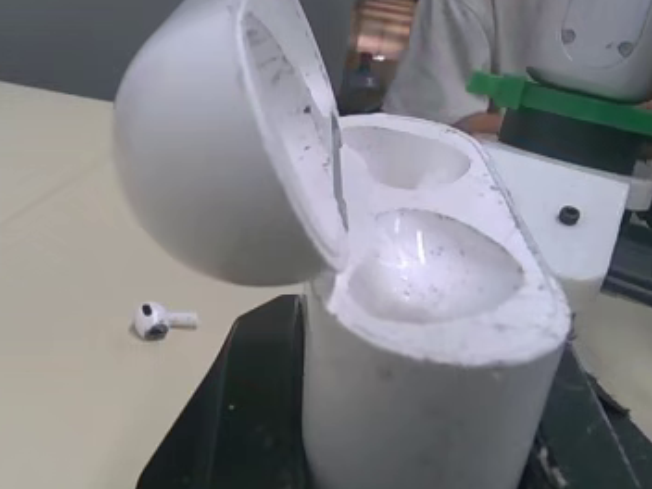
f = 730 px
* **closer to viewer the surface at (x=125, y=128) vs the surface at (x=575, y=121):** the surface at (x=125, y=128)
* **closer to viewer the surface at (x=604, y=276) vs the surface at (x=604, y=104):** the surface at (x=604, y=276)
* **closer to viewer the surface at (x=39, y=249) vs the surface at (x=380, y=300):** the surface at (x=380, y=300)
